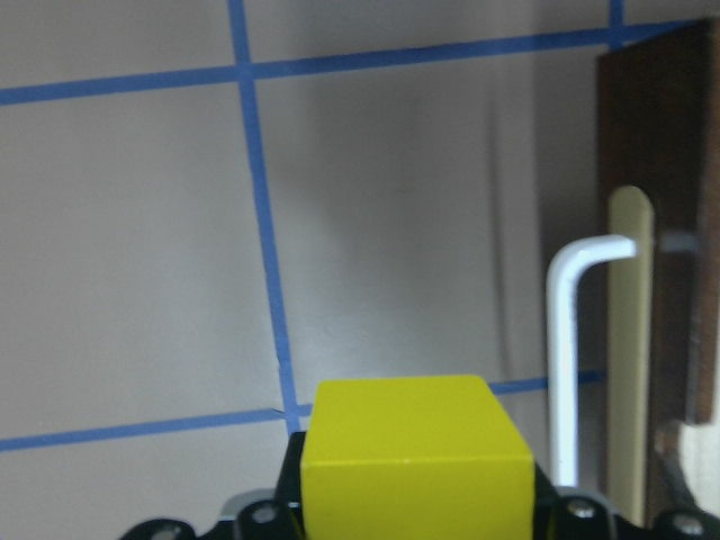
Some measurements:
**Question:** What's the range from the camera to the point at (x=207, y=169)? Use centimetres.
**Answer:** 34.4 cm

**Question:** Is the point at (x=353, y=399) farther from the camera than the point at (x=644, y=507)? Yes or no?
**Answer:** no

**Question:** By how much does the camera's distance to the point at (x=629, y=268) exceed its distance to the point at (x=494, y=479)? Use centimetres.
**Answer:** 10.6 cm

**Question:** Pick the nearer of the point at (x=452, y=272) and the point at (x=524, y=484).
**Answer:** the point at (x=524, y=484)

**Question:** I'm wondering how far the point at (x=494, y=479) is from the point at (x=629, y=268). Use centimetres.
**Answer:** 14.2 cm

